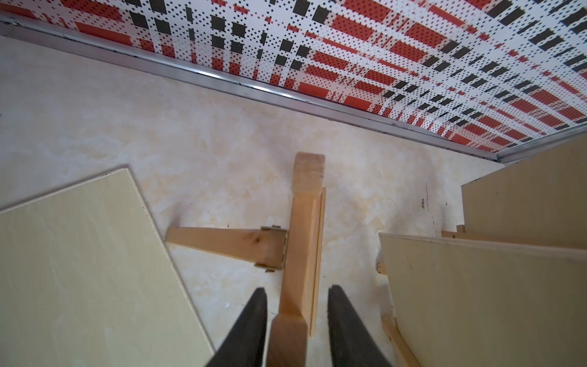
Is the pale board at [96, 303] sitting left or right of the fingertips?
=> Left, no doubt.
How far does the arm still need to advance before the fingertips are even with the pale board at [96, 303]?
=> 89mm or so.
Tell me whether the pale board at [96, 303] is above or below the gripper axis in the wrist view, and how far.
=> Roughly 135mm down.
